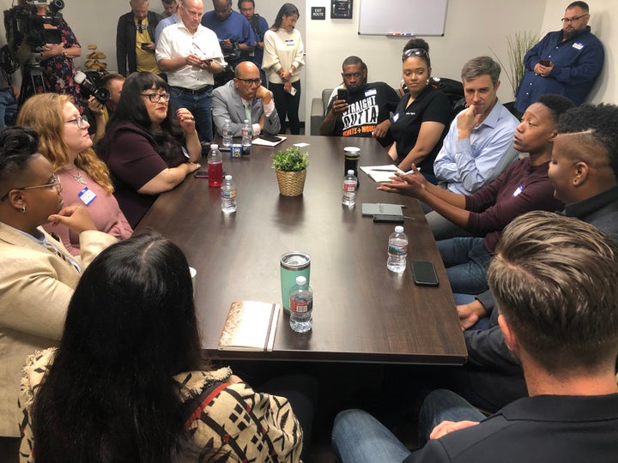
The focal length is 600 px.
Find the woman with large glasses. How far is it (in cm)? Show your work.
Pixel: (74, 164)
Endpoints: (43, 93), (117, 237)
Apparent size = √((117 - 43)² + (237 - 93)²) = 162 px
True size ≈ 69.3 cm
Distance = focal length × true size / apparent size = 600 × 69.3 / 162 = 256.7 cm
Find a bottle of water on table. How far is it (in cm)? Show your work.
Pixel: (301, 306)
Endpoints: (300, 332), (301, 276)
Apparent size = √((301 - 300)² + (332 - 276)²) = 56 px
True size ≈ 18.0 cm
Distance = focal length × true size / apparent size = 600 × 18.0 / 56 = 192.9 cm
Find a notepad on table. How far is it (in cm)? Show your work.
Pixel: (250, 327)
Endpoints: (218, 347), (280, 308)
Apparent size = √((280 - 218)² + (347 - 308)²) = 73 px
True size ≈ 23.8 cm
Distance = focal length × true size / apparent size = 600 × 23.8 / 73 = 195.6 cm
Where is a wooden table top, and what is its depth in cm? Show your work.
Pixel: (335, 251)
Endpoints: (167, 192), (461, 333)
Apparent size = √((461 - 167)² + (333 - 192)²) = 326 px
True size ≈ 124.9 cm
Distance = focal length × true size / apparent size = 600 × 124.9 / 326 = 229.9 cm
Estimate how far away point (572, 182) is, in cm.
225.5
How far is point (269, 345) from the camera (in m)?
1.890
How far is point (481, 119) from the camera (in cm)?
331.7
